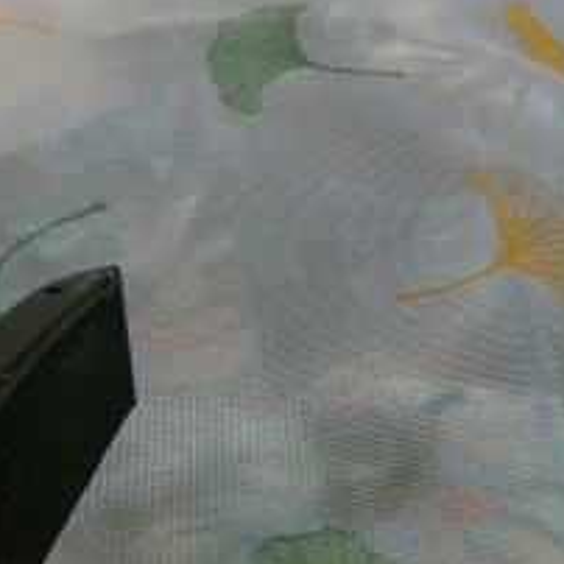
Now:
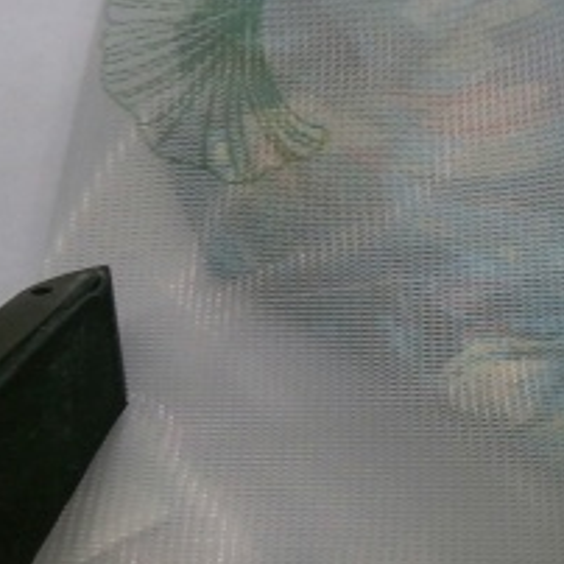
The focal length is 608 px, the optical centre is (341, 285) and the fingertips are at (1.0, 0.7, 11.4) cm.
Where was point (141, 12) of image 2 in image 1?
out of view
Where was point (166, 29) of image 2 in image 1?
out of view
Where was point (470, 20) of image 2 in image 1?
[180, 263]
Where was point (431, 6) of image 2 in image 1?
[148, 255]
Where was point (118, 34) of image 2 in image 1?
out of view
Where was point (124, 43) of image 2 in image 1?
out of view
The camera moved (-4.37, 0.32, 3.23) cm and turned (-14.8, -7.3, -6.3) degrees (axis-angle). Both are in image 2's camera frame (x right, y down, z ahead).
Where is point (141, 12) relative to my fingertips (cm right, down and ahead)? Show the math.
Same point in image 1: out of view, so can't triangulate
Depth by eye ≈ 12.1 cm
Right of the camera = (x - centre x) × depth / focal length = (141 - 341) × 12.1 / 608 = -4.0 cm
Down from the camera = (y - centre y) × depth / focal length = (12 - 285) × 12.1 / 608 = -5.4 cm
Offset = (right, down, depth) - fingertips = (-4.0, -5.4, 12.1) - (1.0, 0.7, 11.4) = (-5.0, -6.1, 0.7) cm
Between the fingers? no
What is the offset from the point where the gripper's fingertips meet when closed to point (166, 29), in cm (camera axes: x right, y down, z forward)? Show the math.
Same point in image 1: out of view, so can't triangulate
Depth by eye ≈ 11.9 cm
Right of the camera = (x - centre x) × depth / focal length = (166 - 341) × 11.9 / 608 = -3.4 cm
Down from the camera = (y - centre y) × depth / focal length = (29 - 285) × 11.9 / 608 = -5.0 cm
Offset = (right, down, depth) - fingertips = (-3.4, -5.0, 11.9) - (1.0, 0.7, 11.4) = (-4.4, -5.7, 0.5) cm
Between the fingers? no
